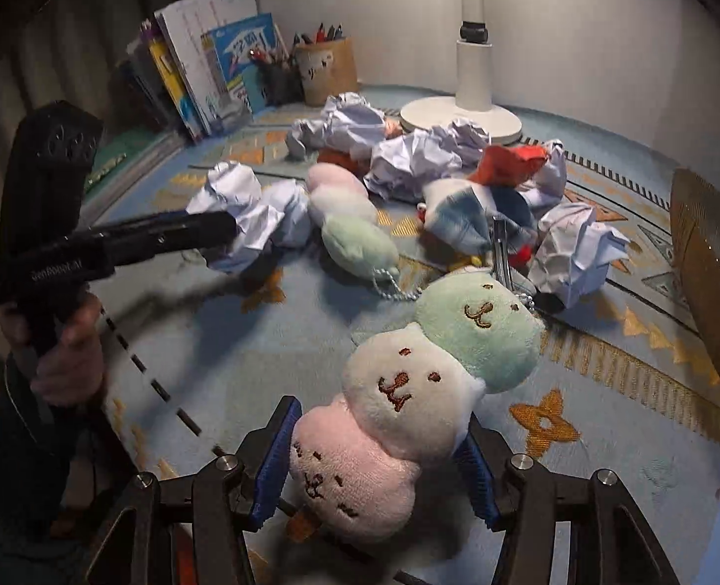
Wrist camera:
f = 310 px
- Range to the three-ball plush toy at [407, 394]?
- Around 3.7 inches
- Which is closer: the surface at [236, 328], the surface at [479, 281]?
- The surface at [479, 281]
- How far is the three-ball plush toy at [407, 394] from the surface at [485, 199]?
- Around 5.9 inches
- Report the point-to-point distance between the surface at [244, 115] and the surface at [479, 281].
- Around 20.7 inches
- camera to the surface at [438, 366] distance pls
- Around 3.8 inches
